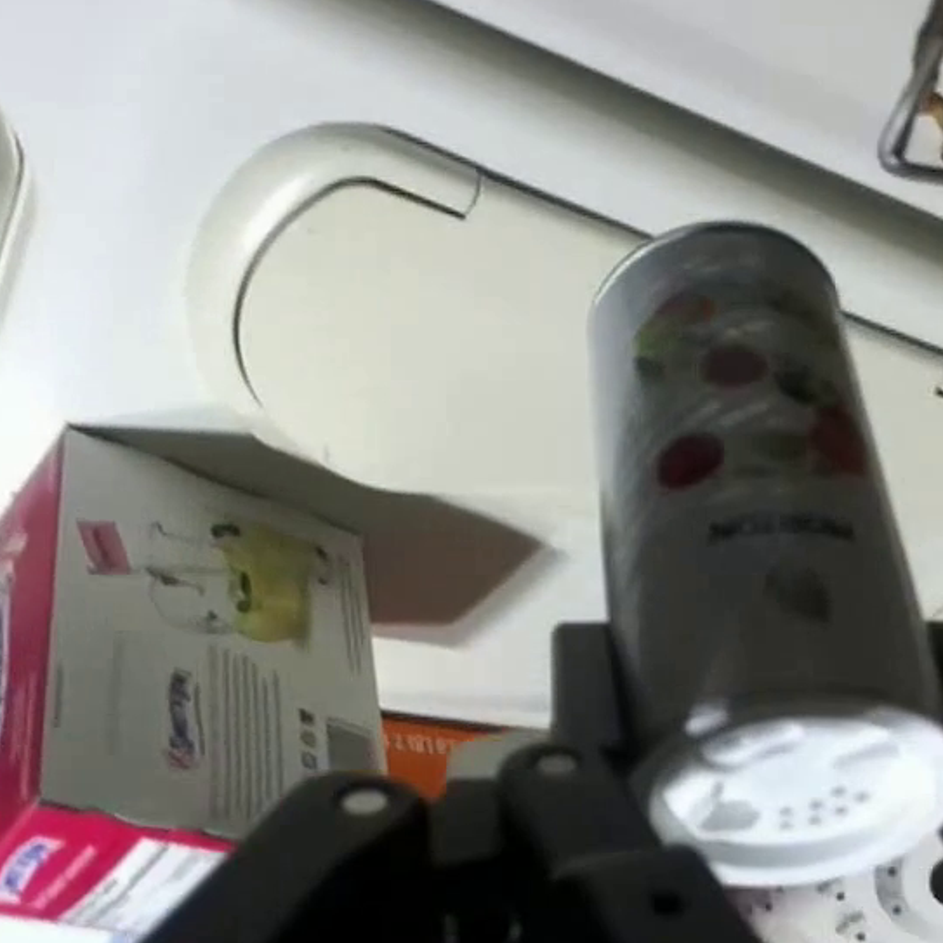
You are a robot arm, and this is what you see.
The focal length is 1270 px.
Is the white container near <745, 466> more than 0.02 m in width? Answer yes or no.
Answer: yes
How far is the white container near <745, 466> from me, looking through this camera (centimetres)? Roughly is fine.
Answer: 16
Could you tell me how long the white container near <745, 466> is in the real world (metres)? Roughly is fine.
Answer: 0.10
